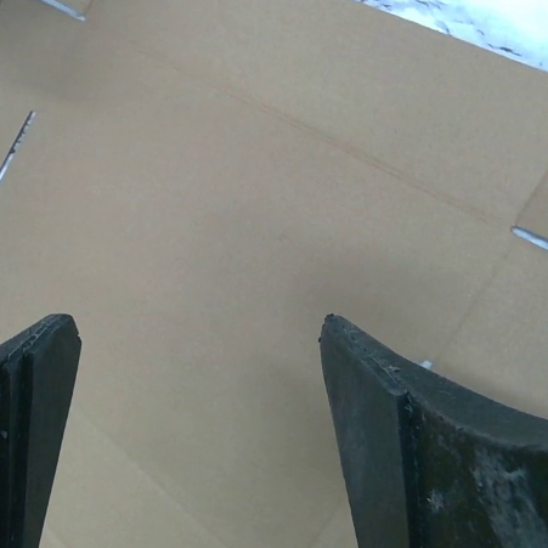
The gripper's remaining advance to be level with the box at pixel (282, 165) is 4.5 inches.
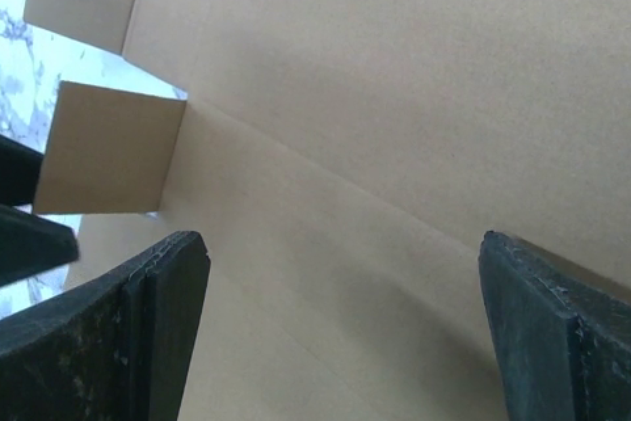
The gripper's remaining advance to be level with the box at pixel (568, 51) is 1.3 inches.
